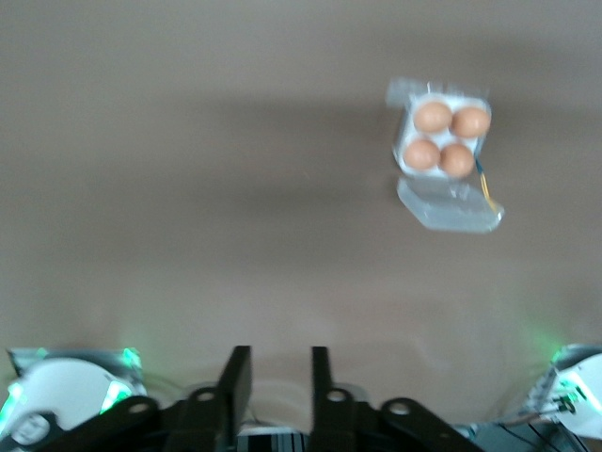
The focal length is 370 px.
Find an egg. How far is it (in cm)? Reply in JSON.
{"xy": [456, 162], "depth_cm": 45.2}
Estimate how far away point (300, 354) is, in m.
0.679
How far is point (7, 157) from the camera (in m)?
0.431
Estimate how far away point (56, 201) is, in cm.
46.7
